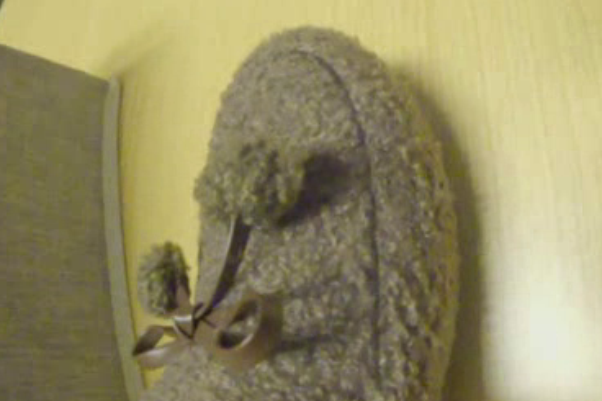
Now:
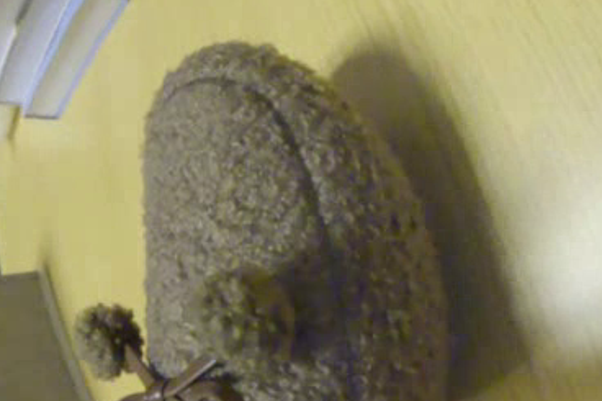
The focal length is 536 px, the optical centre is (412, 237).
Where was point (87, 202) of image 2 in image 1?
out of view
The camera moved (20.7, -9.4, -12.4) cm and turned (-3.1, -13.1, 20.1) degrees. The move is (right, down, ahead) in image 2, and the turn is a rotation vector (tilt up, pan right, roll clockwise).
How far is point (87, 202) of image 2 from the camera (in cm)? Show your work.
Match in image 1: out of view, so can't triangulate
Depth ~ 34.2 cm
